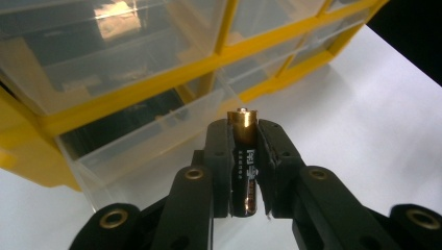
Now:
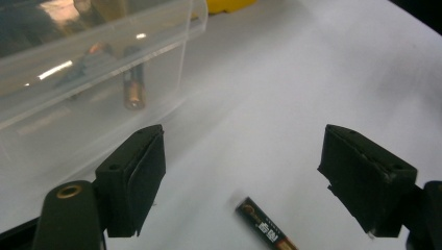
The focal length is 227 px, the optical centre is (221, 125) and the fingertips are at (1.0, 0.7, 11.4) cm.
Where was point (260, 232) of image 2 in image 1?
out of view
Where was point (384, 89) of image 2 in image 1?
[410, 169]
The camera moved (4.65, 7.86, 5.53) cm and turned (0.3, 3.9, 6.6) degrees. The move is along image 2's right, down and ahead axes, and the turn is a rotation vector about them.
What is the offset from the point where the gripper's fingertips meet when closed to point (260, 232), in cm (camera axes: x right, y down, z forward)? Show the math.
In image 1: out of view, so can't triangulate
Estimated depth: about 15.2 cm
Right of the camera: about 2.7 cm
Down from the camera: about 7.3 cm
Offset = (right, down, depth) - fingertips = (2.7, 7.3, 15.2) - (1.0, 0.7, 11.4) = (1.7, 6.6, 3.8) cm
If I closed now, would that point be between the fingertips? no
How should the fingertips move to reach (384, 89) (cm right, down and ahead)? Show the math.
In image 1: (410, 169)
Lens distortion: small
With the camera's turn undone = (410, 169) rotated by (-0.3, -3.9, -6.6) degrees = (389, 148)
Disparity in y = 148 - 89 = 59 px
Pixels from centre = 148 - 125 = 23 px
Depth = (focal length * move down - pixels from centre * move ahead) / disparity = (227 * 7.86 - 23 * 5.53) / 59 = (1784.22 - 127.19) / 59 = 1657.03 / 59 = 28.1 cm
Right of the camera: about 20.4 cm
Down from the camera: about -4.5 cm
Offset = (right, down, depth) - fingertips = (20.4, -4.5, 28.1) - (1.0, 0.7, 11.4) = (19.4, -5.2, 16.7) cm
If I closed now, would that point be between the fingertips? no
